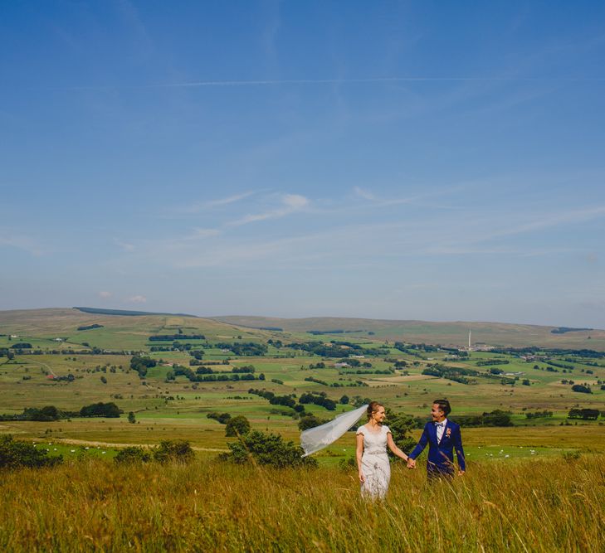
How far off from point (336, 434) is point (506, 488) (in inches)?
163

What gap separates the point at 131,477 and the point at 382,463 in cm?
408

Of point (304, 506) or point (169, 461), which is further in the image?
point (169, 461)

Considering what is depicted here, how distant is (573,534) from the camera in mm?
3502

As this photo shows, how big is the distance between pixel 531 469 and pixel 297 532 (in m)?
6.02

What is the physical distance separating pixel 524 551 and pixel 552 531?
0.65 m

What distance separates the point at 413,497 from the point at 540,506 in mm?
1067

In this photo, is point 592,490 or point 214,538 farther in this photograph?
point 592,490

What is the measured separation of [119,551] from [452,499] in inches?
119

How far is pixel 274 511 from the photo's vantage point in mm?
4316

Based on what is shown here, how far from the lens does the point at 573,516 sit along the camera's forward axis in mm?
3980

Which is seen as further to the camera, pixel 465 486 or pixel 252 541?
pixel 465 486

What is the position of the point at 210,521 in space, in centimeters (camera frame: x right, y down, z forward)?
(-71, 189, 398)

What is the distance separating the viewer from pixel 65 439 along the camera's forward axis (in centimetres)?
7456

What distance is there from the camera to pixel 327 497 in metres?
5.01

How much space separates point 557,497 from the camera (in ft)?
16.6

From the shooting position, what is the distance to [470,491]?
203 inches

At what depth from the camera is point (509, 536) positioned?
341 centimetres

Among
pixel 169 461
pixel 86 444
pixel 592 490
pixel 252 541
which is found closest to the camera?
pixel 252 541

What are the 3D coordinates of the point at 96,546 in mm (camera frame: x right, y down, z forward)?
(-1497, 1968, 3756)

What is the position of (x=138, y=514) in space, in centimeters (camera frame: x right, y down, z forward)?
(-151, 218, 473)

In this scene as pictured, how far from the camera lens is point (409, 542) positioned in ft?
11.0

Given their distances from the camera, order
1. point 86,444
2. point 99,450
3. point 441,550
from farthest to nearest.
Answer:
1. point 86,444
2. point 99,450
3. point 441,550
